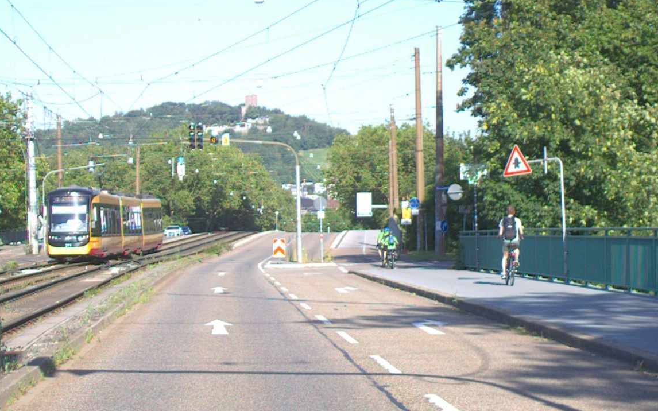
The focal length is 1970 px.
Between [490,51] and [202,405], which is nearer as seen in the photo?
[202,405]

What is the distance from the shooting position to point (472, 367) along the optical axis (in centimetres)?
2286

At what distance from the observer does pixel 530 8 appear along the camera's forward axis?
73.4 m

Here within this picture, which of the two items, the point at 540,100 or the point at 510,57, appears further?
the point at 510,57

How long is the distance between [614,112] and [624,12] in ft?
35.8

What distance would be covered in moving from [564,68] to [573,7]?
10.6m

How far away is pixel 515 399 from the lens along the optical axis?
18645 millimetres

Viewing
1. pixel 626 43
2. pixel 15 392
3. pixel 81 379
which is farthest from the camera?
pixel 626 43

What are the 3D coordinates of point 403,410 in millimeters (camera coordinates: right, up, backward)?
(650, -1767, -17081)

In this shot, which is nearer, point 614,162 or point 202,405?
point 202,405

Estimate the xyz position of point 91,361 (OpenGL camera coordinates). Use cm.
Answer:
(-281, -184, -2315)

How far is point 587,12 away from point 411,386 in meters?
51.5

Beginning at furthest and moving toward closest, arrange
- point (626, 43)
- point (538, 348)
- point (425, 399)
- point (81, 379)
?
point (626, 43) > point (538, 348) > point (81, 379) > point (425, 399)

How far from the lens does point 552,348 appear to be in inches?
1055

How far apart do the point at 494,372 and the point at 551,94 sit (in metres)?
38.7

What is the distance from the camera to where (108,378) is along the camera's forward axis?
2027 cm

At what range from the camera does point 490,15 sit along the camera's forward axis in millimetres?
79583

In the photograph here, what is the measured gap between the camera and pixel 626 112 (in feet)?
197

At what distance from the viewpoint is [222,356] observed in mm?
24318

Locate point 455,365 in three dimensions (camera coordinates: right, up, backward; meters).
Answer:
(1.49, -1.88, -23.22)

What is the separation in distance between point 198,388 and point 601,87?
42.6 metres

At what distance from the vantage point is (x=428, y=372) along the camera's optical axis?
22.1 meters

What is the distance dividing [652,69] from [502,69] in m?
6.03
